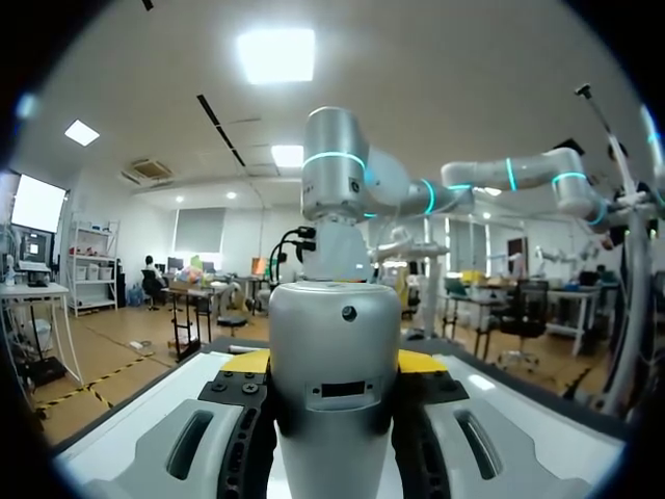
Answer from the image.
**Question:** How far into the scene is pixel x=188, y=177, counting from the camera? (Unit: feet)
**Answer:** 11 ft

**Question:** How far away from the viewer does pixel x=148, y=238 sit? (Unit: feet)
**Answer:** 12 ft

**Question:** Identify the one closer to the camera: pixel x=238, y=306 or pixel x=259, y=219.
**Answer:** pixel x=238, y=306

